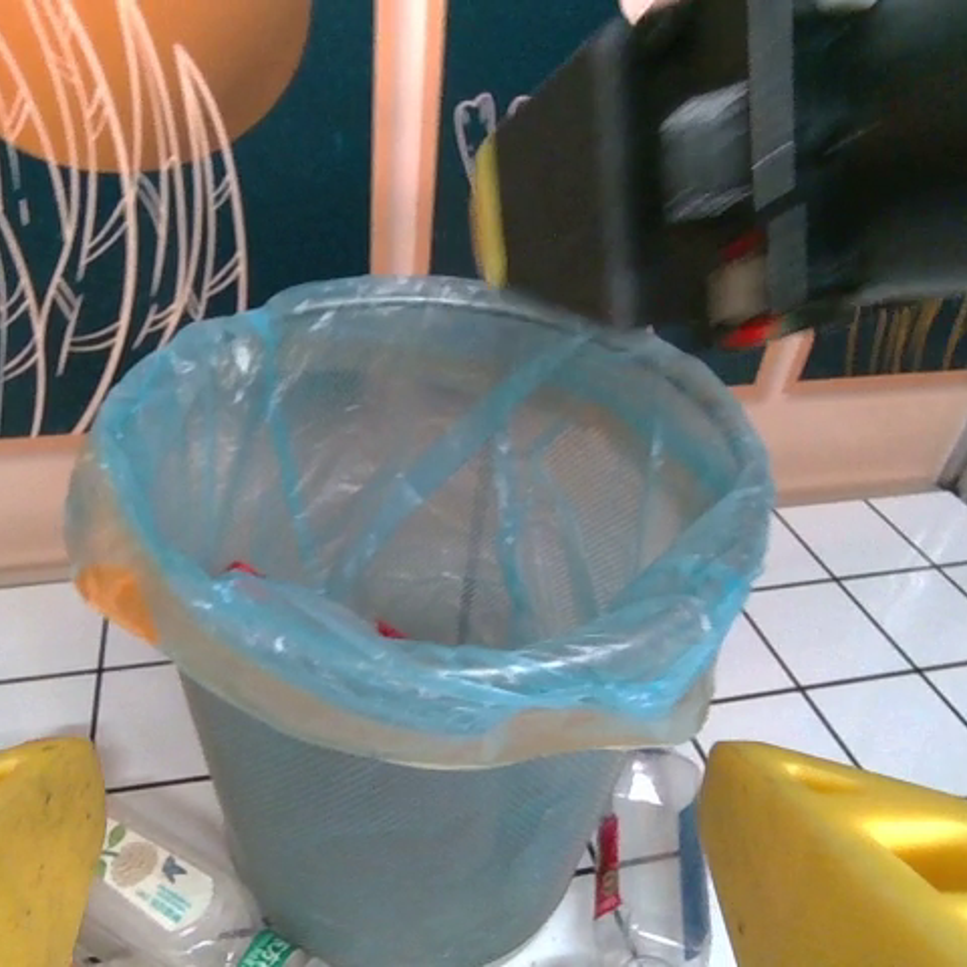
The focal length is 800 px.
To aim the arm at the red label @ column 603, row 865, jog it 11.9 centimeters right and 32.4 centimeters down.
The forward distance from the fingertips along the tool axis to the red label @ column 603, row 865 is 24.3 centimeters.
